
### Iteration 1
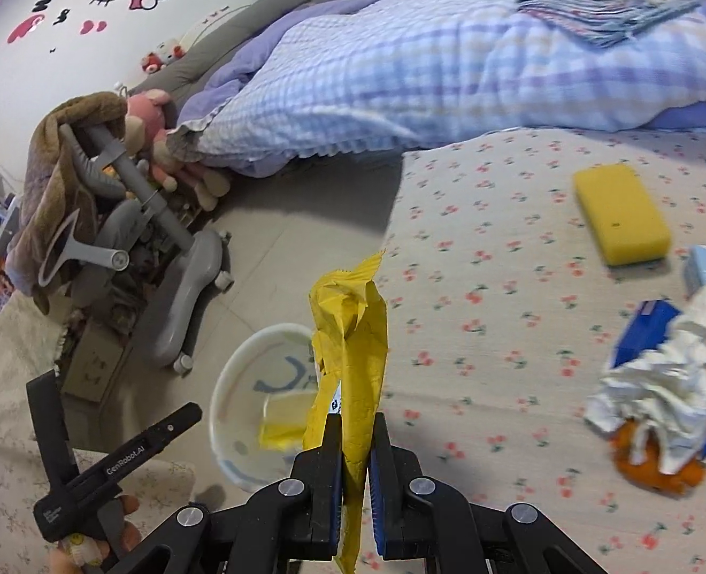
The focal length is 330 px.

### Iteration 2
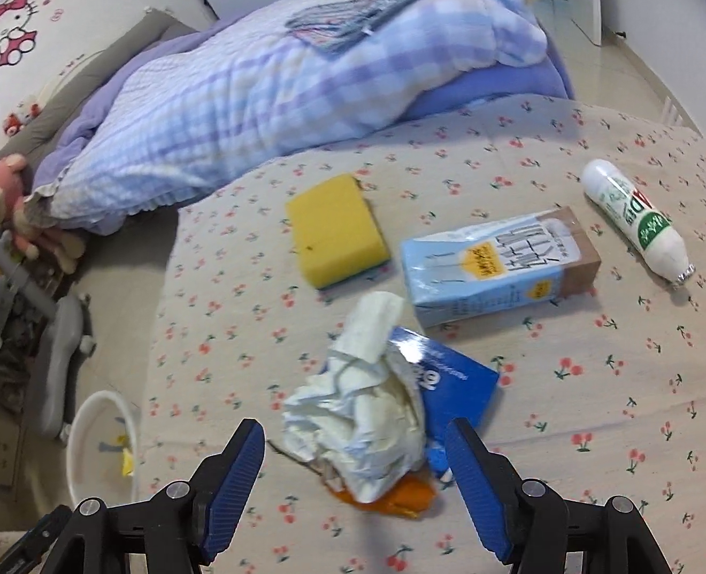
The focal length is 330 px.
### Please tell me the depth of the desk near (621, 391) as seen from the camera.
~14.3 centimeters

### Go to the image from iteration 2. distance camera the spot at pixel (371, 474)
~13.1 centimeters

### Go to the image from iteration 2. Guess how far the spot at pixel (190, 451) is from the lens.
~21.5 centimeters

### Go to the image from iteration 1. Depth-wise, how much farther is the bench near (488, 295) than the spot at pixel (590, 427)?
~9.1 centimeters

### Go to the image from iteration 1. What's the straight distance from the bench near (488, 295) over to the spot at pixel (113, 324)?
~175.7 centimeters

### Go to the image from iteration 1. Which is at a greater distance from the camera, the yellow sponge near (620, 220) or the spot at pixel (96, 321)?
The spot at pixel (96, 321)

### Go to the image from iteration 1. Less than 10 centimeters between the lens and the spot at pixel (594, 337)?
No

